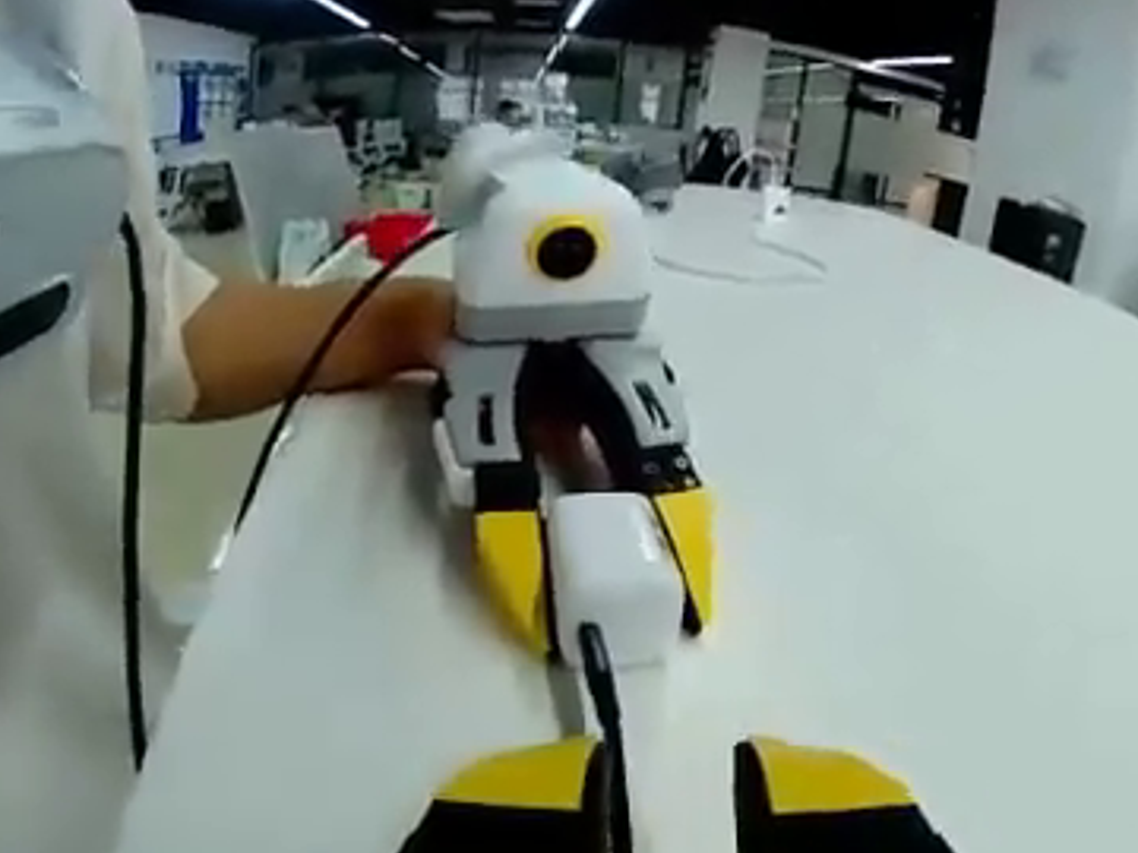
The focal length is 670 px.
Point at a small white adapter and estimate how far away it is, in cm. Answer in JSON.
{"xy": [611, 560], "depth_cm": 19.7}
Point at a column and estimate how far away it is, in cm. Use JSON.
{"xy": [1117, 108], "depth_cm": 210.8}
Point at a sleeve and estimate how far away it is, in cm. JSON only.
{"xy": [175, 396], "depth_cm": 31.9}
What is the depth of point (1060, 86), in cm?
239.3
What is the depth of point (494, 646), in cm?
20.1
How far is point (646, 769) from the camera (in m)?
0.17
